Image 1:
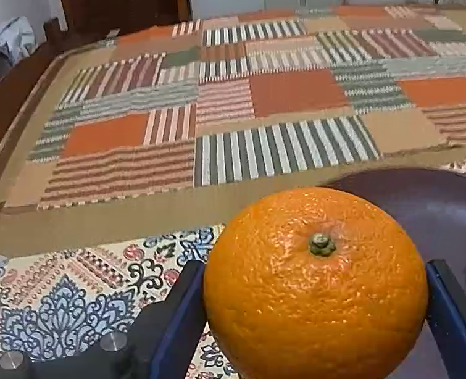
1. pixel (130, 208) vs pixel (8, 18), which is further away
Pixel (8, 18) is further.
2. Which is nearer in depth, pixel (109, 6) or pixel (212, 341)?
Pretty sure it's pixel (212, 341).
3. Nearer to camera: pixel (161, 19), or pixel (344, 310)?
Pixel (344, 310) is the nearer one.
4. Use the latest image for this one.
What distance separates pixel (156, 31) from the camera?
Close to 114.0 cm.
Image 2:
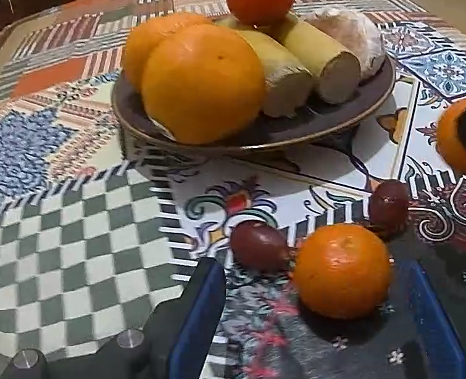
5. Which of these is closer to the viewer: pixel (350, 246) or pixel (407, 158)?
I'd say pixel (350, 246).
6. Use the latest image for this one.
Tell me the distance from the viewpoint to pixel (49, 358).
The camera is 14.3 cm from pixel (49, 358).
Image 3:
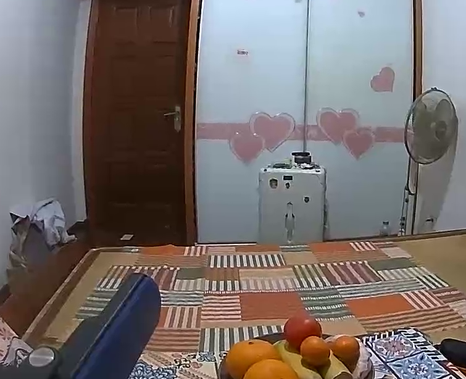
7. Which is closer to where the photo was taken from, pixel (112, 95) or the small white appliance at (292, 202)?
The small white appliance at (292, 202) is the nearer one.
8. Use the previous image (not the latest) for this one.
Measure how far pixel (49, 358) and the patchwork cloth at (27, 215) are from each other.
About 9.7 cm, straight-line.
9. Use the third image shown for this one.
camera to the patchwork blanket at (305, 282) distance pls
I'd say 120.9 cm.
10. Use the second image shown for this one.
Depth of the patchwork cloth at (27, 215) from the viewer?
I'd estimate 20.9 cm.
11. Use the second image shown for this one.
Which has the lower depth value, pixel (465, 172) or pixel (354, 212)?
It's pixel (465, 172).
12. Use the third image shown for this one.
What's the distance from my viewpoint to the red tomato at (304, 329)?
45.3 cm.
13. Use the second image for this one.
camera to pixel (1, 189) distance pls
About 23.1 cm.
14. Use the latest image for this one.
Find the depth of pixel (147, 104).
286.2 cm.
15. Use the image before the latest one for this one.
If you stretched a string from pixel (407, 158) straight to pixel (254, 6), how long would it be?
Looks like 14.4 cm.
